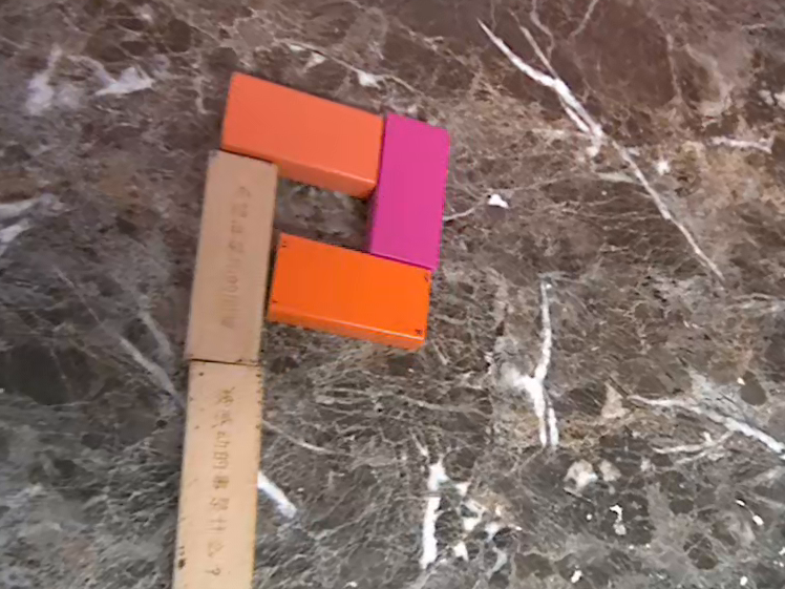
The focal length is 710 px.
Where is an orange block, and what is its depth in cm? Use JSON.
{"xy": [323, 140], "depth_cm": 28.0}
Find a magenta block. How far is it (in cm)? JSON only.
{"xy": [407, 201], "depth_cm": 28.9}
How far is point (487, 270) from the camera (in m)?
0.314
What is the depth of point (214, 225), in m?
0.256
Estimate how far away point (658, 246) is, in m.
0.356
